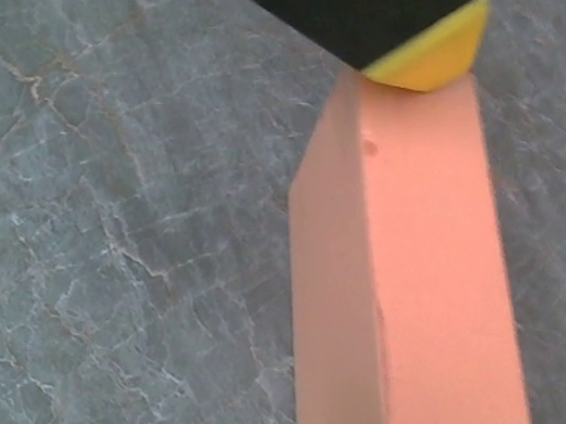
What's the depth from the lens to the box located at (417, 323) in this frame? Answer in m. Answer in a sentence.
The box located at (417, 323) sits about 0.144 metres away.
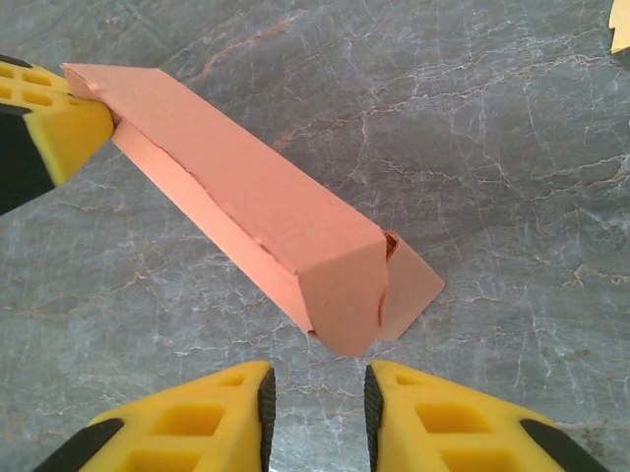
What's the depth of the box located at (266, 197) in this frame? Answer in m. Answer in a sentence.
The box located at (266, 197) sits about 0.118 metres away.
